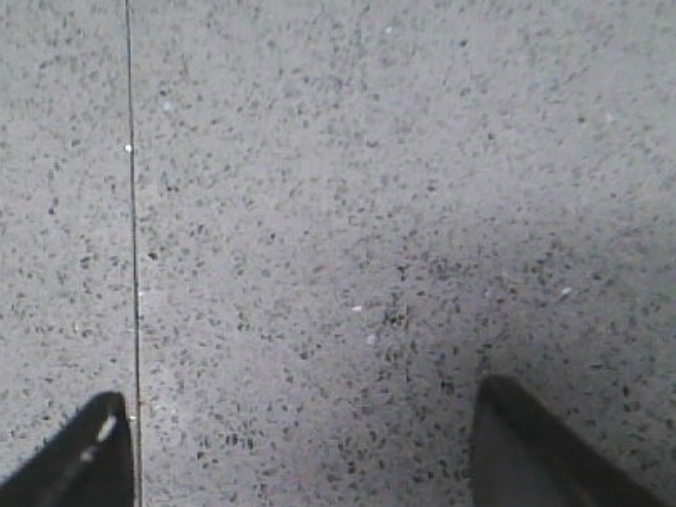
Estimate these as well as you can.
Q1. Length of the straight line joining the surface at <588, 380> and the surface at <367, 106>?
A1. roughly 0.115 m

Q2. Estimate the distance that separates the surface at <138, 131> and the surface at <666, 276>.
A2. roughly 0.183 m

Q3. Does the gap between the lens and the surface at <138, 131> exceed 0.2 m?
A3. yes

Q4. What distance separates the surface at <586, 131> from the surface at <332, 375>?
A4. roughly 0.118 m

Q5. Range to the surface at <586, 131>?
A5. roughly 0.281 m

